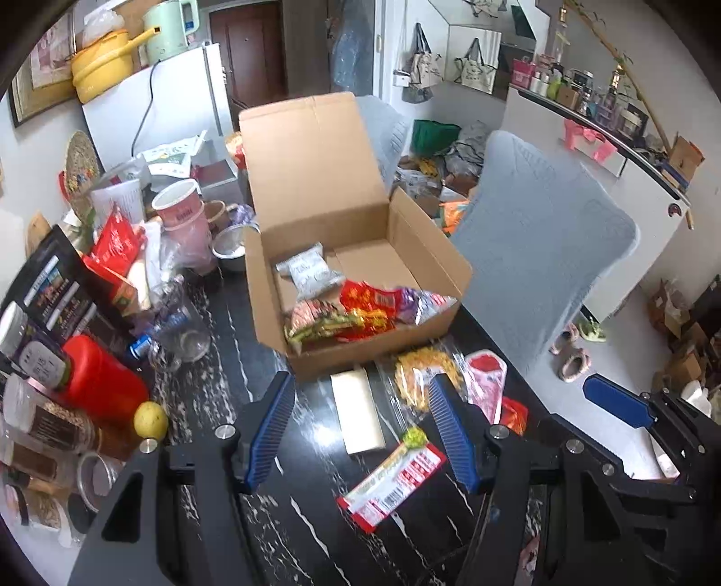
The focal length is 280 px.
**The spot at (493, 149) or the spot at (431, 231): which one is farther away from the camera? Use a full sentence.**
In terms of distance to the camera, between the spot at (493, 149) and the spot at (431, 231) the larger belongs to the spot at (493, 149).

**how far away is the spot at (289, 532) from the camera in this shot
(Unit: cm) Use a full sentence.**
In camera coordinates, the spot at (289, 532) has a depth of 24 cm.

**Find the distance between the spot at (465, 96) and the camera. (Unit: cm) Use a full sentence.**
From where the picture was taken, the spot at (465, 96) is about 154 cm away.

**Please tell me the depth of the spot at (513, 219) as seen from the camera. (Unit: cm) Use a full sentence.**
The z-distance from the camera to the spot at (513, 219) is 58 cm.

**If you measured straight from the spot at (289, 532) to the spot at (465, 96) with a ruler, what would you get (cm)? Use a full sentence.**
The actual distance between the spot at (289, 532) and the spot at (465, 96) is close to 243 cm.

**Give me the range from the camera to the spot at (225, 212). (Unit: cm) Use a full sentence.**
The distance from the camera to the spot at (225, 212) comes out to 49 cm.

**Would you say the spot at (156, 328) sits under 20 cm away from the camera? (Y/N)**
N

